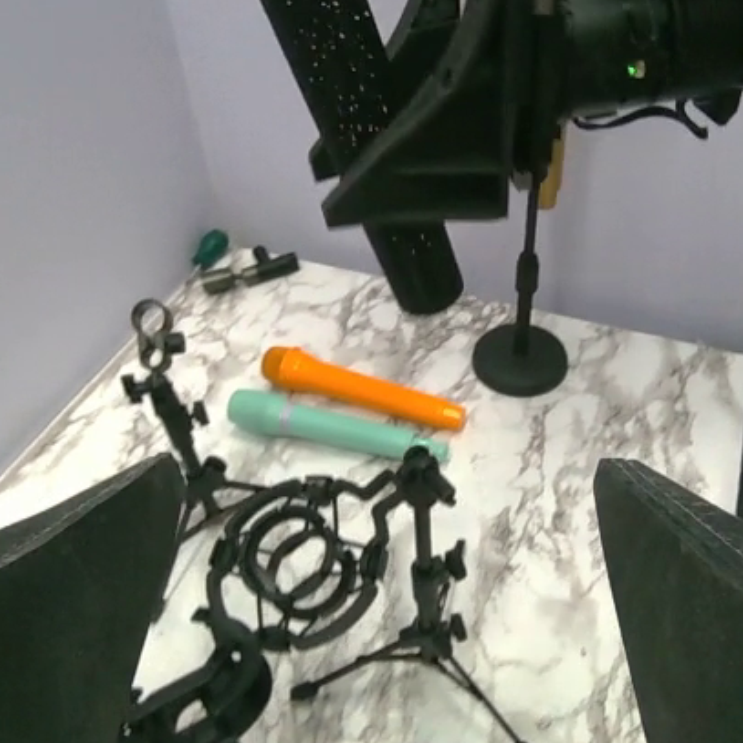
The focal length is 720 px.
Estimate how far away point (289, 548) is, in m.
0.41
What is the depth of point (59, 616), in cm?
9.7
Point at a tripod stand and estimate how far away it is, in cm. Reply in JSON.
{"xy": [428, 639], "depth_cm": 53.7}
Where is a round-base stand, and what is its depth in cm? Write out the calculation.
Pixel: (533, 371)
Endpoints: (473, 361), (566, 361)
Size in pixels = 566 - 473 = 93 px
True size ≈ 10.6 cm
Distance = focal length · true size / size in pixels = 720 · 10.6 / 93 = 82.1 cm
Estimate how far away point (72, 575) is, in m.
0.10
